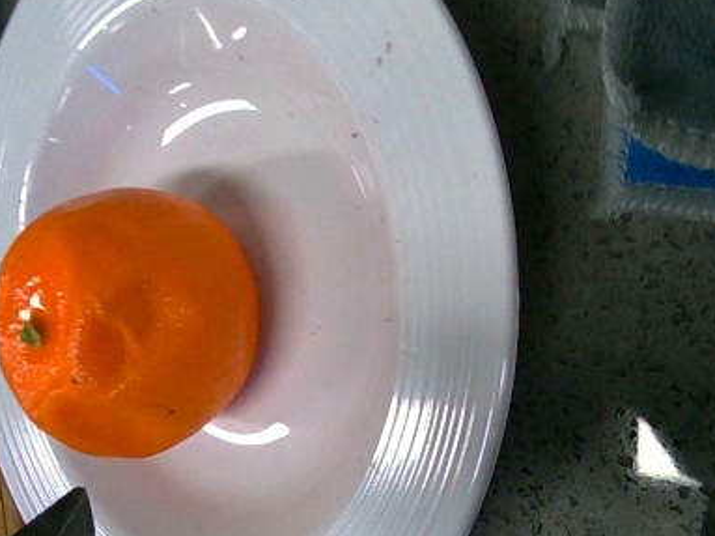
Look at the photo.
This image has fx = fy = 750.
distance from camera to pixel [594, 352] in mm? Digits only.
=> 160
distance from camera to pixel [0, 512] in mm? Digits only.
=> 299
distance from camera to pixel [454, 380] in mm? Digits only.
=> 145
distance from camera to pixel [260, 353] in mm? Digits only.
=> 211
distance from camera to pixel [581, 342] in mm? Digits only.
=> 162
